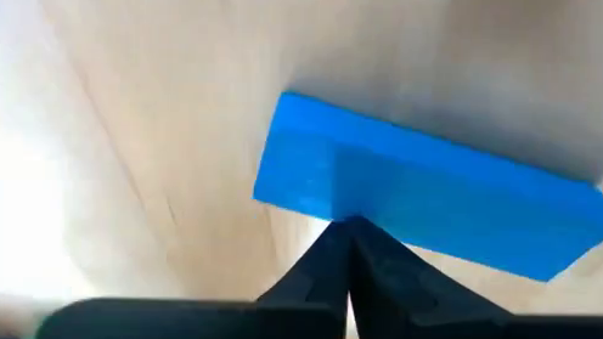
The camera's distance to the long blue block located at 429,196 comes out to 101 millimetres.
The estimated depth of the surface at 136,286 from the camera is 184 millimetres.
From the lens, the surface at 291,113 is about 95 millimetres away.
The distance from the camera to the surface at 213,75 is 102 millimetres.
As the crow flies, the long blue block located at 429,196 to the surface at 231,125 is 57 millimetres.
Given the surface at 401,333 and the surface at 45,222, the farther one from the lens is the surface at 45,222.
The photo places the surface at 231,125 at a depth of 113 millimetres.
